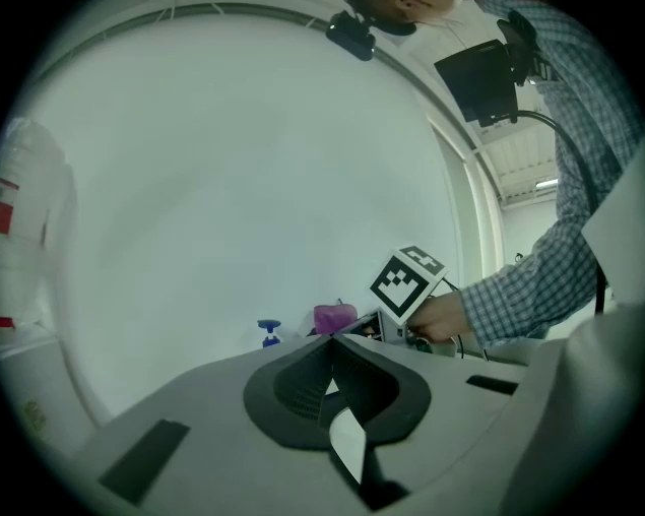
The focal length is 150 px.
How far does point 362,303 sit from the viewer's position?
1.210 ft

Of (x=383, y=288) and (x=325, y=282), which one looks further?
(x=325, y=282)

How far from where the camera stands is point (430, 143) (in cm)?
62.3

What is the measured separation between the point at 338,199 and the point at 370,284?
250 mm

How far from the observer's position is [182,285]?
21.8 cm

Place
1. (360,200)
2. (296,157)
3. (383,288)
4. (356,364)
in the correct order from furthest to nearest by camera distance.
(360,200), (296,157), (383,288), (356,364)

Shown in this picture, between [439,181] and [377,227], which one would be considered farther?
[439,181]

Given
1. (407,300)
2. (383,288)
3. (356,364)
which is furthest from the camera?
(383,288)

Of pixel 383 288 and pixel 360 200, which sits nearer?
pixel 383 288

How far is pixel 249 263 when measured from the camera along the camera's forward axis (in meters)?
0.27

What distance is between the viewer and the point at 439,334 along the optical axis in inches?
6.07

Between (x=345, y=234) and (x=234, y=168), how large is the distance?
0.29m

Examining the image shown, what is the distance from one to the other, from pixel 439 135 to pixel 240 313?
189.0 centimetres

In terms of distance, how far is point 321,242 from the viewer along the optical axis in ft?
1.10

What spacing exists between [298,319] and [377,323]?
171 millimetres

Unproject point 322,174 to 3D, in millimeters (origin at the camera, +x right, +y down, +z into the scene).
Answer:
(0, -205, 346)

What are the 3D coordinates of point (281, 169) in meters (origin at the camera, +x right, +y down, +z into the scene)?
(-0.091, -0.198, 0.307)

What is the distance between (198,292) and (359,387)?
291 mm

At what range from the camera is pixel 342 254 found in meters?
0.35

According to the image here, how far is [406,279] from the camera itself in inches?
6.04

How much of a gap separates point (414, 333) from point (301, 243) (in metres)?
0.26

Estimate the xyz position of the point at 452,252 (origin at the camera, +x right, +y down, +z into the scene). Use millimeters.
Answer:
(617, -25, 599)

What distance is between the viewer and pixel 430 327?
16.2 cm
